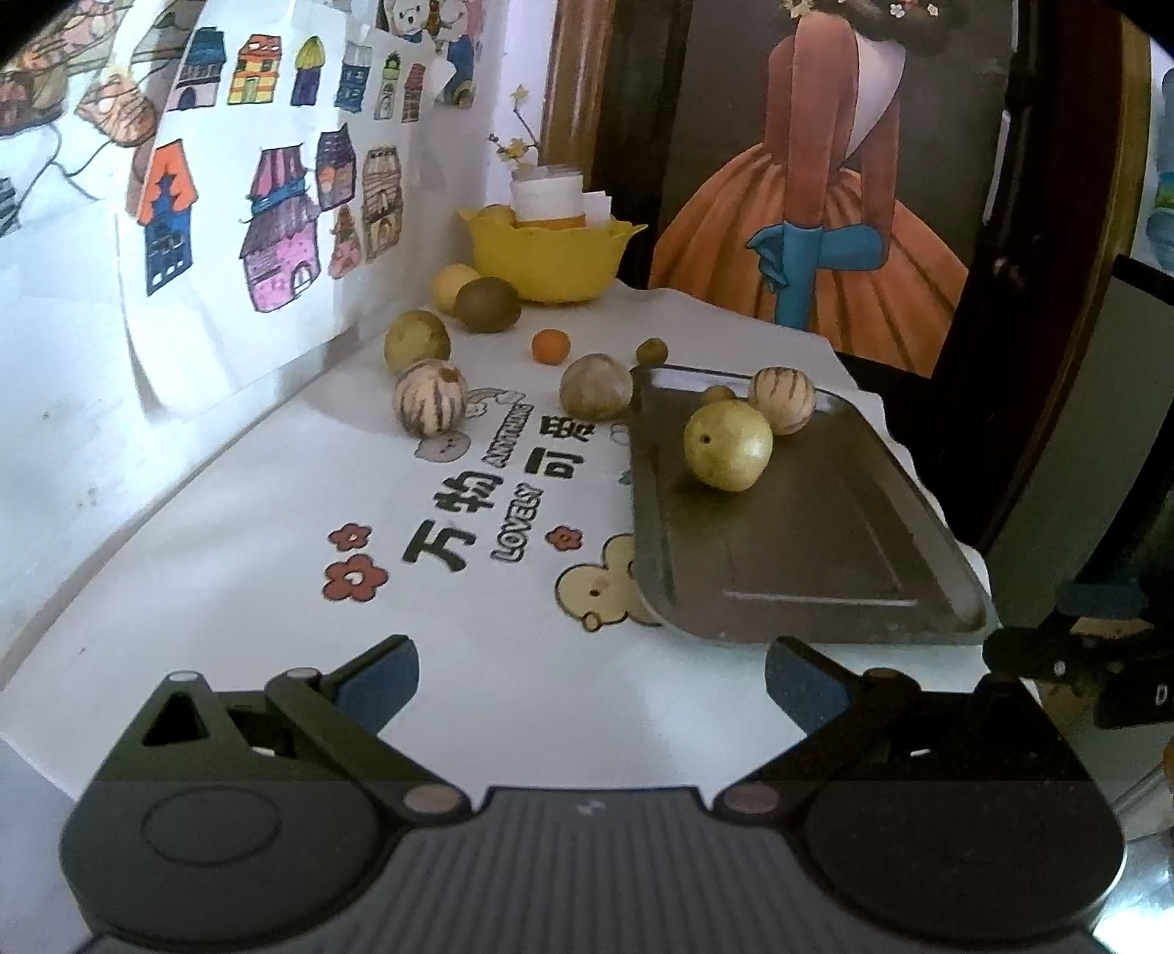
Q: Tell me the distance from the viewpoint to the metal tray at pixel column 833, row 548.
A: Approx. 0.291 metres.
Q: Before I do anything, I need to know how wide the yellow-green round fruit at pixel column 727, row 435 is.
A: Approx. 0.052 metres.
Q: Identify whichever of the yellow-green round fruit at pixel column 727, row 435 and the striped fruit at pixel column 780, row 395 lies farther from the camera.
A: The striped fruit.
Q: How far off is the striped fruit at pixel column 780, row 395 from the yellow-green round fruit at pixel column 727, row 435?
A: Approx. 0.107 metres.
